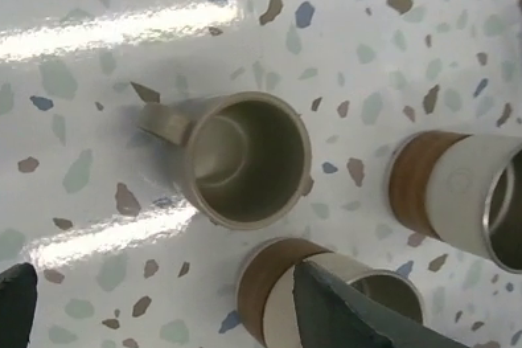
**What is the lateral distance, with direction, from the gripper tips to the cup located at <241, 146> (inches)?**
1.4 inches right

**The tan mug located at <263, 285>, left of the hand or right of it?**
right

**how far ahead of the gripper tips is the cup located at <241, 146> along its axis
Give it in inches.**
approximately 5.0 inches

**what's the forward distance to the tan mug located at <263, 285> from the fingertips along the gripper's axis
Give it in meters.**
approximately 0.067 meters

